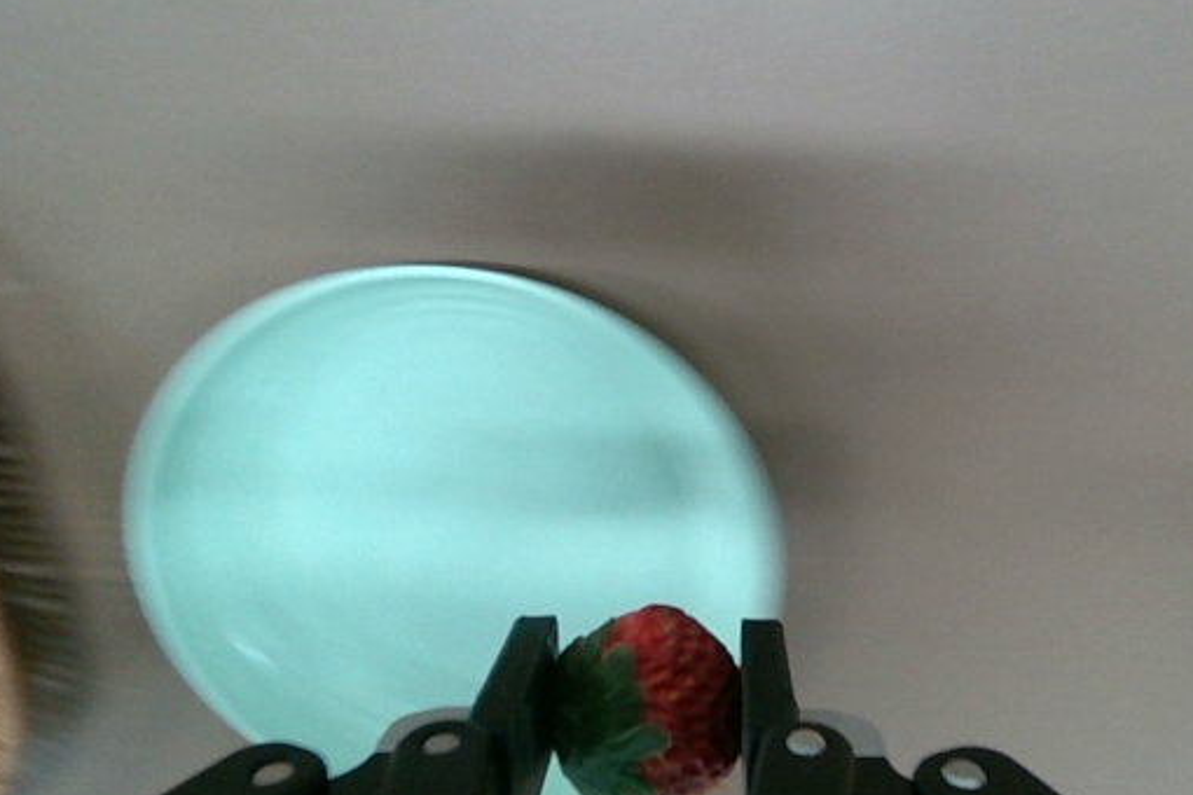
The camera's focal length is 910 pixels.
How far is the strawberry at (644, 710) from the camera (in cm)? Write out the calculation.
Actual size ≈ 3.1 cm
Edge pixels: (555, 741), (737, 678)
Size in the image = √((737 − 555)² + (741 − 678)²) = 193 px
Depth = focal length × actual size ÷ size in the image = 910 × 3.1 ÷ 193 = 14.6 cm
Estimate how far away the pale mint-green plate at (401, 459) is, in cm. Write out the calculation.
Actual size ≈ 19.4 cm
Edge pixels: (134, 583), (723, 404)
Size in the image = √((723 − 134)² + (583 − 404)²) = 616 px
Depth = focal length × actual size ÷ size in the image = 910 × 19.4 ÷ 616 = 28.7 cm
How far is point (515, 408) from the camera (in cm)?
29.0
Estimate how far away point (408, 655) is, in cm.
31.9
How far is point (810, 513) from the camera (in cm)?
30.5
